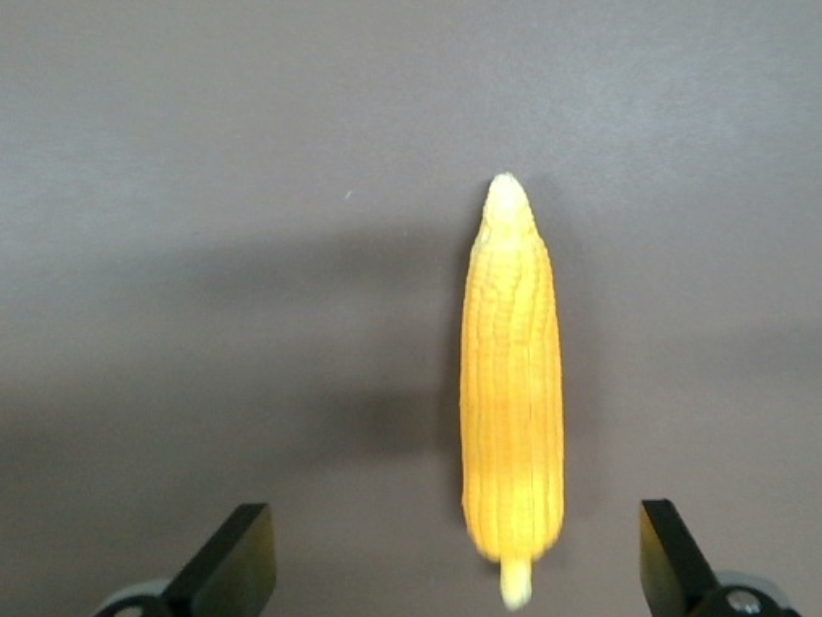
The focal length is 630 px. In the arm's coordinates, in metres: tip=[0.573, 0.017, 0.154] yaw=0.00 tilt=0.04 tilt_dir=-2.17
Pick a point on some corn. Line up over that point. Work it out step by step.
Corn: at (512, 415)
Where the gripper would land: (478, 382)
Error right in the image ≈ 0.014 m
Error up in the image ≈ -0.014 m
Image right, in the arm's axes = (cos(yaw), sin(yaw)) = (cos(0.00), sin(0.00)) = (1.000, 0.000)
Image up, in the arm's axes = (-sin(yaw), cos(yaw)) = (0.000, 1.000)
Move = error right × image right + error up × image up = 0.014 × (1.000, 0.000) + (-0.014) × (0.000, 1.000) = (0.014, -0.014) m
Goal = tip + move = (0.573, 0.017) + (0.014, -0.014) = (0.587, 0.003) m
Length of the move = √(0.014² + (-0.014)²) = 0.01980 m
Already lined up (within 0.02 m)? 0.01980 < 0.02, so yes
